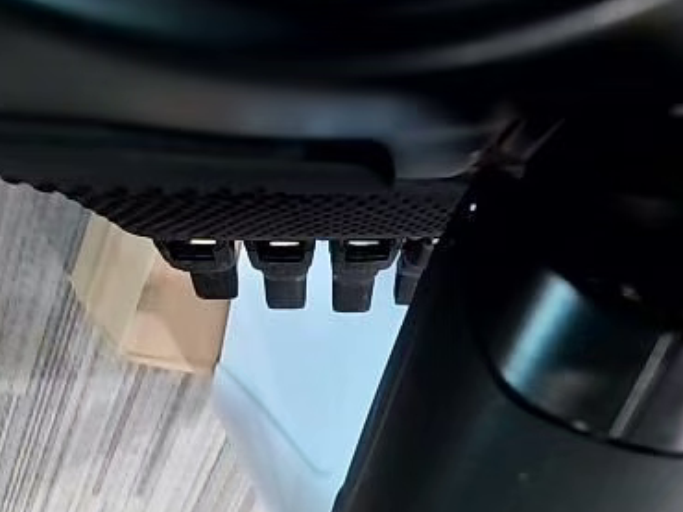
So which is further, point (667,501) or point (312,509)?
point (312,509)

the depth at point (209,363)? Round it. Write numbers in words.
fifty-five centimetres

Estimate the distance between the camera and point (159,402). Round it. Write numbers in words.
seventy-seven centimetres

